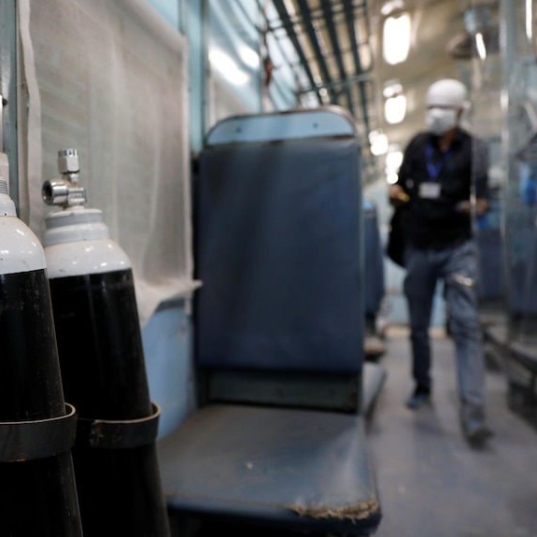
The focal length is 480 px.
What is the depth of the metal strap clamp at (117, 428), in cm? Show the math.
Edges: (75, 438), (158, 422)
Real span ≈ 11.5 cm
Span in the image = √((158 - 75)² + (438 - 422)²) = 85 px
Distance from the camera = focal length · real span / span in the image = 480 · 11.5 / 85 = 64.9 cm
